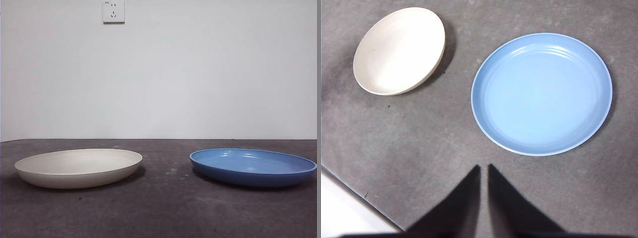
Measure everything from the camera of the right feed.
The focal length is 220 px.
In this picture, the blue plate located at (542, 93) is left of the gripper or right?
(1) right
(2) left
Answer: 1
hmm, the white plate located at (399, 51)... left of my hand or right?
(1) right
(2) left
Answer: 2
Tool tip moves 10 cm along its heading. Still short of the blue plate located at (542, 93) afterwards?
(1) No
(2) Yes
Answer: 2
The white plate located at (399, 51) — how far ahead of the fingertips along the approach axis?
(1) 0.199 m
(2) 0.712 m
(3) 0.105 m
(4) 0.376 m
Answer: 4
